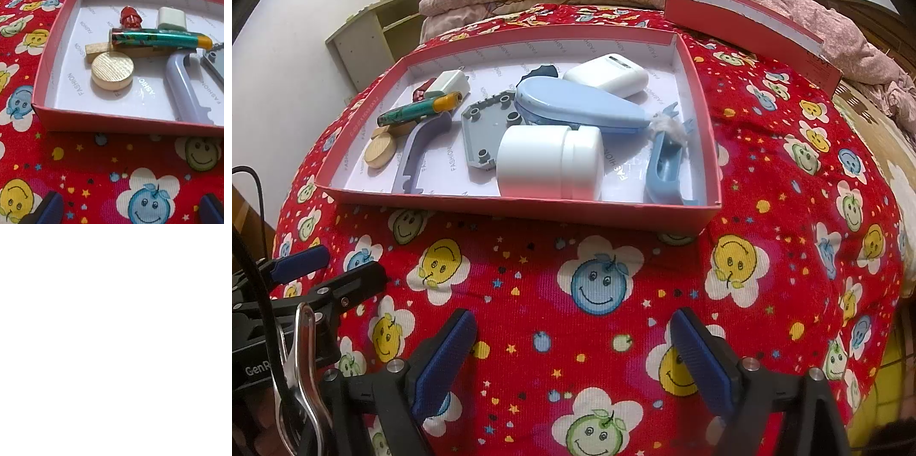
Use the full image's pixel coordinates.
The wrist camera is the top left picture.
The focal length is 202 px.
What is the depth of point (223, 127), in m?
0.105
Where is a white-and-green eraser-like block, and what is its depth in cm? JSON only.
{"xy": [171, 17], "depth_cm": 14.5}
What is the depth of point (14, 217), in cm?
10.7
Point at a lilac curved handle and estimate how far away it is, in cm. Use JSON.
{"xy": [183, 86], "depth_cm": 12.9}
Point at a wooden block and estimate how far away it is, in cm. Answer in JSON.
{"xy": [96, 49], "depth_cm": 14.1}
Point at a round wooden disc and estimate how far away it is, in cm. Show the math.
Pixel: (112, 75)
Edge pixels: (91, 71), (134, 71)
Span in pixels = 134 - 91 = 43 px
True span ≈ 3.0 cm
Depth = focal length * true span / span in pixels = 202 * 3.0 / 43 = 14.1 cm
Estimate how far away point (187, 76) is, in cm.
13.2
